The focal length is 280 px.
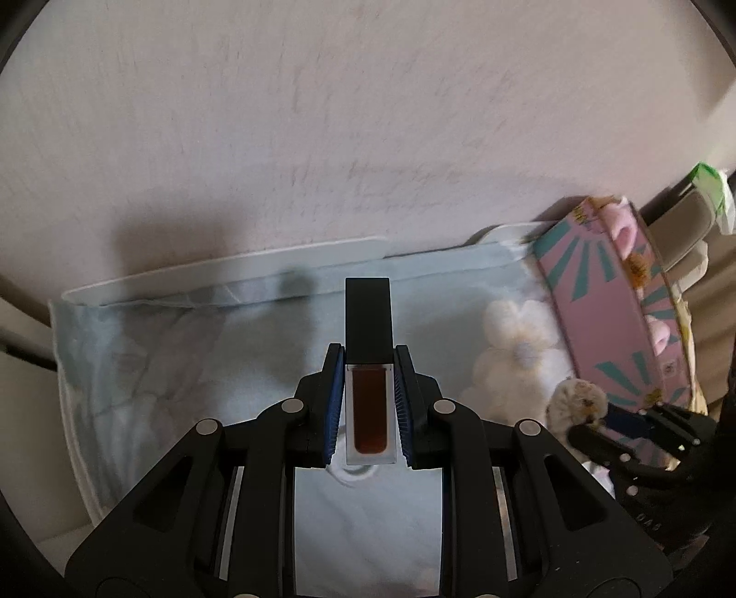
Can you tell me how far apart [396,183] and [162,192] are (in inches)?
5.95

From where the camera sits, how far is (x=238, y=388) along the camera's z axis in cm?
19.3

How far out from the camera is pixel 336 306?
0.238 meters

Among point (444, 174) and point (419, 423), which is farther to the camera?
point (444, 174)

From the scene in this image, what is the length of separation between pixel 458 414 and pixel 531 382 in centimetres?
23.8

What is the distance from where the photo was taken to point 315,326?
0.227 meters

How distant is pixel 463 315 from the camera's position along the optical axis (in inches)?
10.43

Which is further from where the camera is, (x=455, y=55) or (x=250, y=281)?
(x=250, y=281)

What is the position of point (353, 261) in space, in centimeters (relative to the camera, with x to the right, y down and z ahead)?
(-1.2, -2.7, 24.7)

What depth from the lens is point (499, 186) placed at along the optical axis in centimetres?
20.9

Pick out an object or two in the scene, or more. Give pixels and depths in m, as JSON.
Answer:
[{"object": "wall", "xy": [322, 138], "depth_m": 0.135}, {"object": "lip gloss tube", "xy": [369, 368], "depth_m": 0.118}, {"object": "pink box", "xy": [593, 317], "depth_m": 0.238}, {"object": "blue flowered cloth", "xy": [184, 368], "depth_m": 0.187}]

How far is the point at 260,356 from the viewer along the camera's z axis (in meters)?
0.208

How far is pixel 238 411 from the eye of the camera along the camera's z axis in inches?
7.30

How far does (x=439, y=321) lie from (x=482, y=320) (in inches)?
1.95

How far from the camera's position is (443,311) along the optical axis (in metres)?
0.261

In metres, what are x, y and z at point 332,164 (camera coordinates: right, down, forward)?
(-0.020, -0.075, 0.154)

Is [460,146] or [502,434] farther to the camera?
[460,146]

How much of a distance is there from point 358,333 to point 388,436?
0.155 ft
